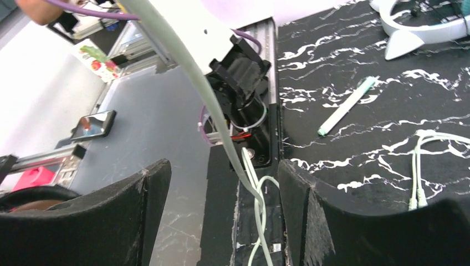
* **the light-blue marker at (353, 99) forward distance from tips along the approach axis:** 19.1cm
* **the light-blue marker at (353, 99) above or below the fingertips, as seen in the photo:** above
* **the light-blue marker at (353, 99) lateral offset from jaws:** right by 19.0cm
